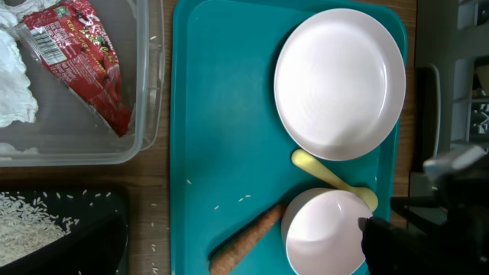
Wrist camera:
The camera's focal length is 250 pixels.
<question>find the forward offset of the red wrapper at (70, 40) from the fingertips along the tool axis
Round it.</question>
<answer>Roughly 0.18 m.</answer>
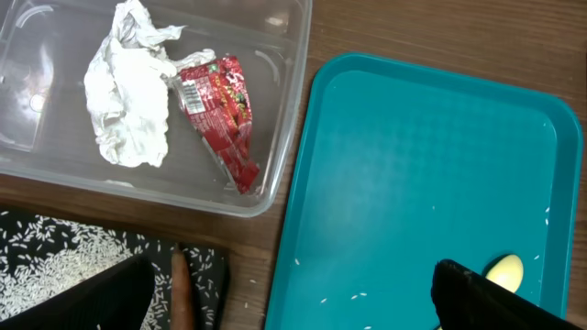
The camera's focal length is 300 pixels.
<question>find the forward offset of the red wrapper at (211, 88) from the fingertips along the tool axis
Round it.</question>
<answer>Roughly 0.23 m.</answer>
